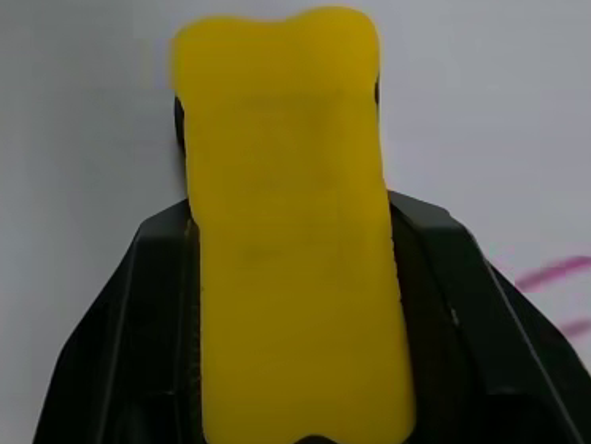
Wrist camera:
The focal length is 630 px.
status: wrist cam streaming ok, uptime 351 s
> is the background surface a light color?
Yes, pale grey or white.
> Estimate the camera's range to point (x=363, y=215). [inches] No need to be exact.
Roughly 3 inches.
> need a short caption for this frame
Yellow object between black gripper jaws
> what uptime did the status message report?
The reported uptime is 351 s.
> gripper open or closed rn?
It's partly open, with its black jaws on either side of an object.
